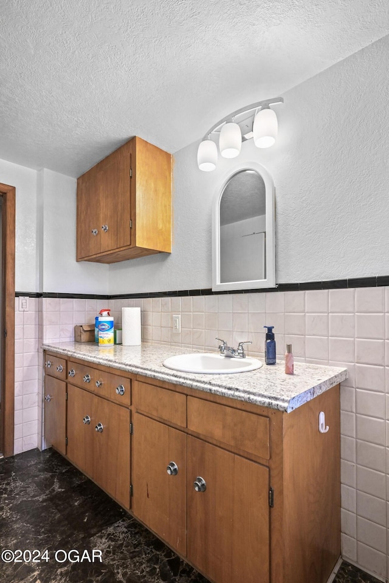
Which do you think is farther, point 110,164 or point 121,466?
point 110,164

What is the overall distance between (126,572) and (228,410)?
35.0 inches

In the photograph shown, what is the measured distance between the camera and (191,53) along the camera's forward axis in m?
1.35

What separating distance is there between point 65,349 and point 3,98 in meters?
1.50

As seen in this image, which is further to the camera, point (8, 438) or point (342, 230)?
point (8, 438)

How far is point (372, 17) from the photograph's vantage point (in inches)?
47.0

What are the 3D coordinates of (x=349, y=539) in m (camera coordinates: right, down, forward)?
(0.67, 1.08, 1.32)

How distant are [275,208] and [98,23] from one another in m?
1.10

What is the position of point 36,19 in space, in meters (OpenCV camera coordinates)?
(-0.62, -1.07, 1.20)

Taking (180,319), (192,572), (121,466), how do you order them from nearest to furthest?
(192,572) → (121,466) → (180,319)

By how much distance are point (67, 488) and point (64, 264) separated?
5.34 ft

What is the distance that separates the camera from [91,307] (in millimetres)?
2738

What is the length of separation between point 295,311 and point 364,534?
97 cm

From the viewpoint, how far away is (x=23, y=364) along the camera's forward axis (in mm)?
2385

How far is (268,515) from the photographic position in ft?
3.18

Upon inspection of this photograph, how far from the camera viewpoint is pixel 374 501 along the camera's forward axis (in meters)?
1.26

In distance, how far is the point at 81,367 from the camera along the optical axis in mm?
1917

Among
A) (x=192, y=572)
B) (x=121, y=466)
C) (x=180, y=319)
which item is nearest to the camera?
(x=192, y=572)

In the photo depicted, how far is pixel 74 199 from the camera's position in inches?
104

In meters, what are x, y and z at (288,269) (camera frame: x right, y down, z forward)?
(0.48, -0.11, 1.57)

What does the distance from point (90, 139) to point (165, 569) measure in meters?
2.39

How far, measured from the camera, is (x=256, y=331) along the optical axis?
1.67 metres

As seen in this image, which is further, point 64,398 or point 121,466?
point 64,398
